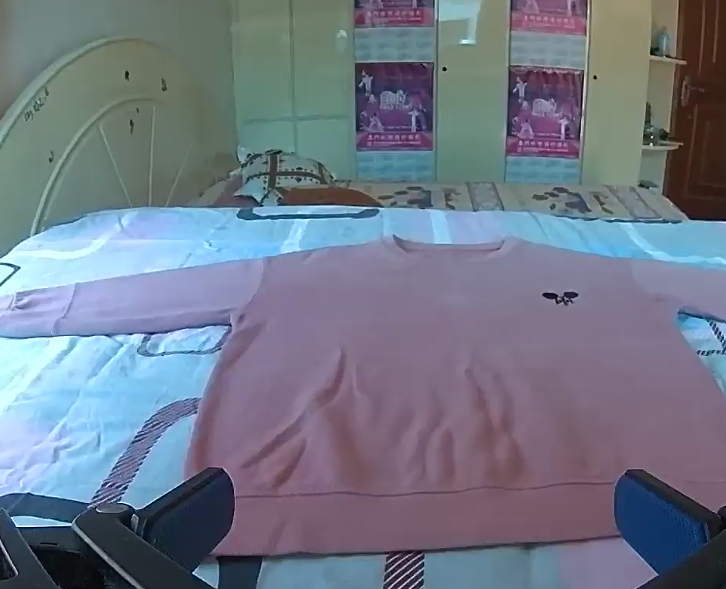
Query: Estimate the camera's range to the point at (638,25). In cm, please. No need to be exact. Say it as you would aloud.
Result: Two hundred forty-seven centimetres
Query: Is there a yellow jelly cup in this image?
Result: No
